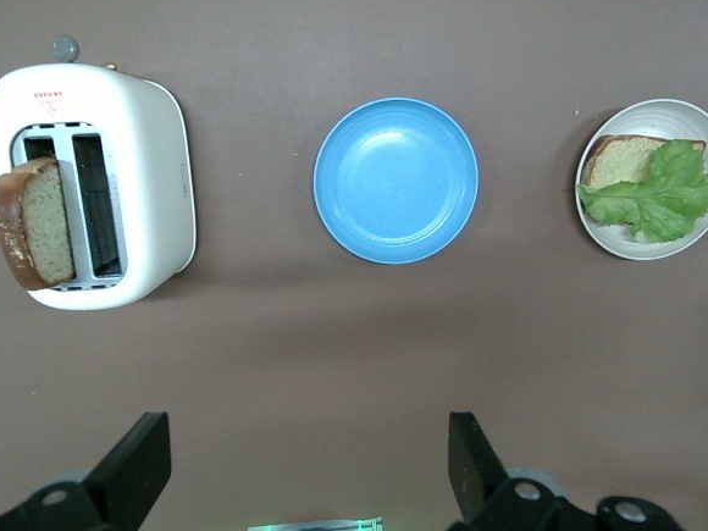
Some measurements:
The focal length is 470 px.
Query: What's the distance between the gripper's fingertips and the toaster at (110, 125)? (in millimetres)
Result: 352 mm.
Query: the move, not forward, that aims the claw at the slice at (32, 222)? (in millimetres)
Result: Left 236 mm; up 60 mm.
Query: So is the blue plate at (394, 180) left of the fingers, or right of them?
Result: Right.
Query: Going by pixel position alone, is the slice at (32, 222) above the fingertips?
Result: Yes.
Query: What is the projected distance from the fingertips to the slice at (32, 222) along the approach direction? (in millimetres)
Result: 215 mm.
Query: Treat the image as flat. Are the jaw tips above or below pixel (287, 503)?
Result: Above.
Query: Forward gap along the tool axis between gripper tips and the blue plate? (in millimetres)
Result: 430 mm.
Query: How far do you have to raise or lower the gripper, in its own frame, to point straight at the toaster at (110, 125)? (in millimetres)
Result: Up 143 mm.
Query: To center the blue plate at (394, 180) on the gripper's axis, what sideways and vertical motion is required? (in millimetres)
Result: Right 76 mm; up 103 mm.
